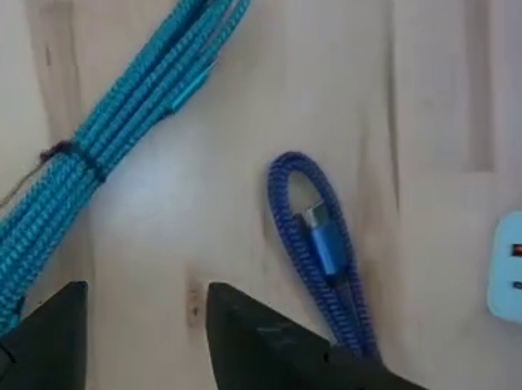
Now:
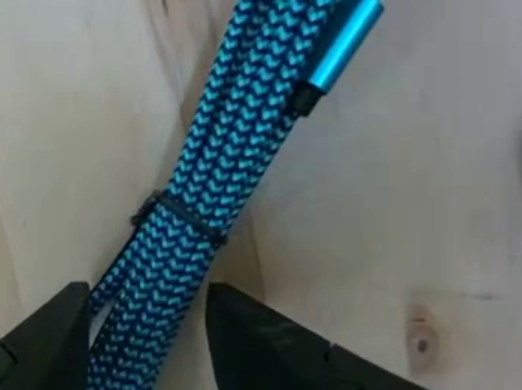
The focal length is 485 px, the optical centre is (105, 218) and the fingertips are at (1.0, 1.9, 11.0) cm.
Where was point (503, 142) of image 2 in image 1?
[247, 185]
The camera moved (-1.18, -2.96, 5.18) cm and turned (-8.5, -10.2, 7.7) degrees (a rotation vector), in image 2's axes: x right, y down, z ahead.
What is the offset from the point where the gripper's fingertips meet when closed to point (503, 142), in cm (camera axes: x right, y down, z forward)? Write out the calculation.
Match in image 1: (247, 185)
Lens distortion: small
Without the rotation = (247, 185) rotated by (8.5, 10.2, -7.7) degrees = (340, 79)
Parallax in x = 340 - 503 = -163 px
Pixels from centre = 340 - 105 = 235 px
Depth = (focal length · move right - pixels from centre · move ahead) / parallax = (485 · (-1.18) - 235 · 5.18) / (-163) = (-572.3 - 1217.3) / (-163) = -1789.6 / (-163) = 11.0 cm
Right of the camera ≈ 9.2 cm
Down from the camera ≈ -1.8 cm
Offset = (right, down, depth) - fingertips = (9.2, -1.8, 11.0) - (1.0, 1.9, 11.0) = (8.2, -3.7, 0.0) cm
Between the fingers? no
